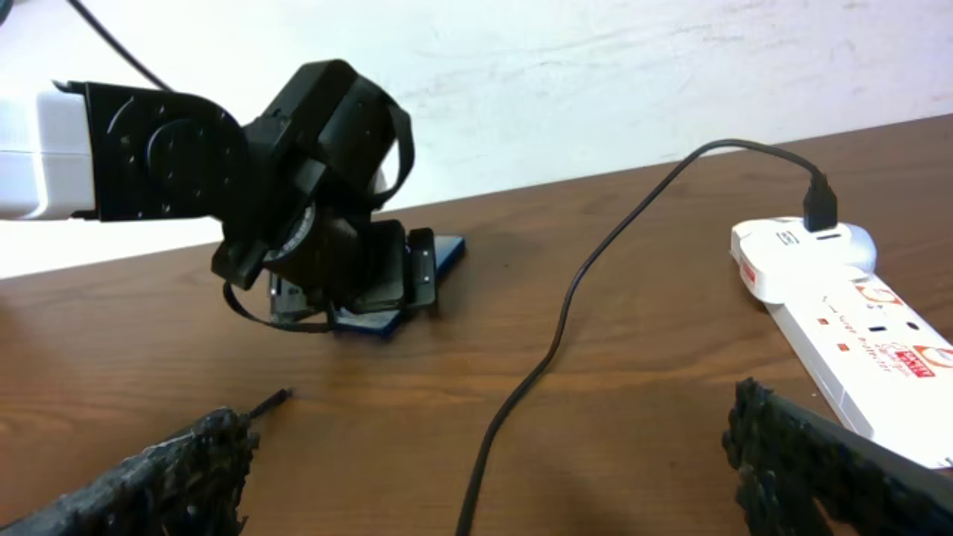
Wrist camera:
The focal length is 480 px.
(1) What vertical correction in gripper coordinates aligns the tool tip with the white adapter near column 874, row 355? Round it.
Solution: Down: 7 centimetres.
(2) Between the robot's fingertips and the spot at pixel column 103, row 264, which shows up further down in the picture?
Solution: The robot's fingertips.
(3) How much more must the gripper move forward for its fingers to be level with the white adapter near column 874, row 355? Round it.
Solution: 13 centimetres.
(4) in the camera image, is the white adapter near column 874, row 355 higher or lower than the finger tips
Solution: Higher.
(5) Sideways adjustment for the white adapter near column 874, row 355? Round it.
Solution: Right: 21 centimetres.
